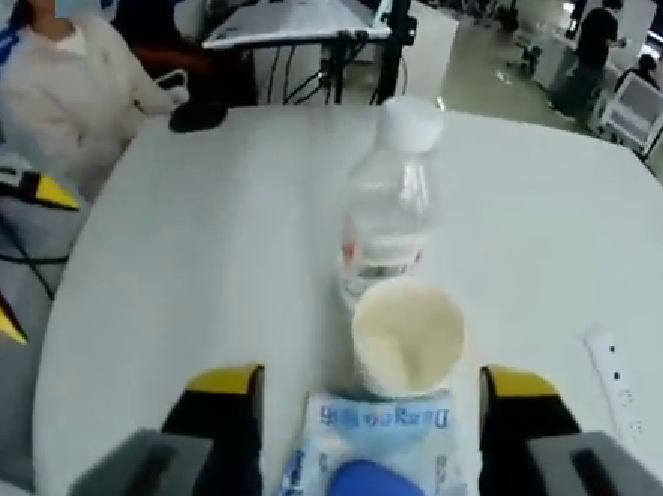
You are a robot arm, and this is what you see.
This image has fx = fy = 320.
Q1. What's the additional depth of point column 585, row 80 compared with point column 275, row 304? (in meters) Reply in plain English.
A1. Depth difference is 1.82 m.

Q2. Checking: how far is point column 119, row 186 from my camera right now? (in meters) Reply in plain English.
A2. It's 0.36 m away.

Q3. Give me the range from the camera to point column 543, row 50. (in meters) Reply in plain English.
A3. That's 2.80 m.

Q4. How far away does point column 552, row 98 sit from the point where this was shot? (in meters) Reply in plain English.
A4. That's 2.64 m.

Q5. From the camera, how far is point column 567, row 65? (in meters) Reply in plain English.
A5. The depth is 2.28 m.

